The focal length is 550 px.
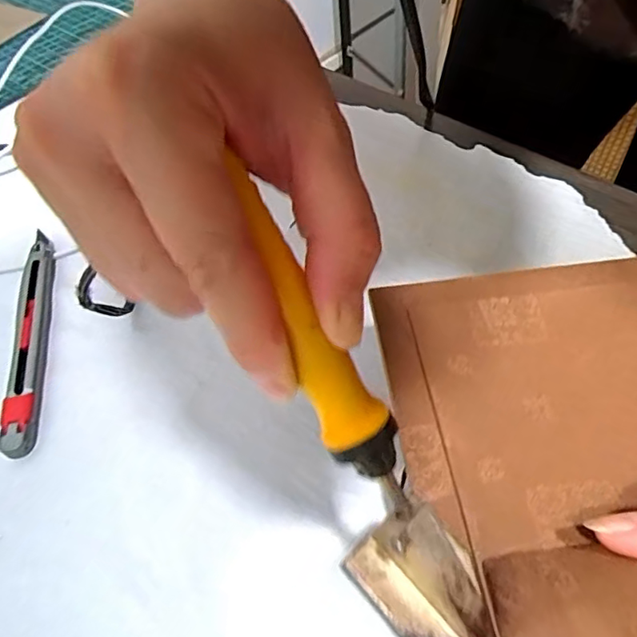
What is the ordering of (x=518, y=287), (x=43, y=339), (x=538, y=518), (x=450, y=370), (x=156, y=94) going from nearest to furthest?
(x=156, y=94) → (x=538, y=518) → (x=450, y=370) → (x=518, y=287) → (x=43, y=339)

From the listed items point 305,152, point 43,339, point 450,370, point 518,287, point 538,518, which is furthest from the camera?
point 43,339

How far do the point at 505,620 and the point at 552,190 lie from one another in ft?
0.898

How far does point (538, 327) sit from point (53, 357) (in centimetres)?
25.4

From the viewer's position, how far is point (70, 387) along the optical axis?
299mm

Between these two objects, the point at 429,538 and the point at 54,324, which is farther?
the point at 54,324

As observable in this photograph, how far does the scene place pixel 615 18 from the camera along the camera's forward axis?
1.249ft

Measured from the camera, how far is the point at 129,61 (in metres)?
0.115

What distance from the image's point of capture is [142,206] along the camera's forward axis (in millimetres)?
130

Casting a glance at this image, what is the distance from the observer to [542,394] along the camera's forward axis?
22.7 centimetres

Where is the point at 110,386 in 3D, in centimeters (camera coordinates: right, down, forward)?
(-11.1, 3.6, 29.6)

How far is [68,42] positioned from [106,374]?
15.62 inches

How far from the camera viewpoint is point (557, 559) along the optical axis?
6.74 inches

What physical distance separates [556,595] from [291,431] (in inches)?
5.43

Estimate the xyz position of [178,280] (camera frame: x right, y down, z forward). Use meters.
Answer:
(-0.035, -0.009, 0.137)

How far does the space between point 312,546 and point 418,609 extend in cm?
7.7

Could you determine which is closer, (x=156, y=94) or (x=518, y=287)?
(x=156, y=94)

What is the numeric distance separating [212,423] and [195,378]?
30mm

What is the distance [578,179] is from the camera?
358 millimetres

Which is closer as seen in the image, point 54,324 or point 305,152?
point 305,152

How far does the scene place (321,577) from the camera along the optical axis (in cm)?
23.5

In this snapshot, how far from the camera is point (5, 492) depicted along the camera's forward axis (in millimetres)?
262

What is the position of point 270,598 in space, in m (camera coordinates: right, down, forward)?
(-0.020, 0.117, 0.232)
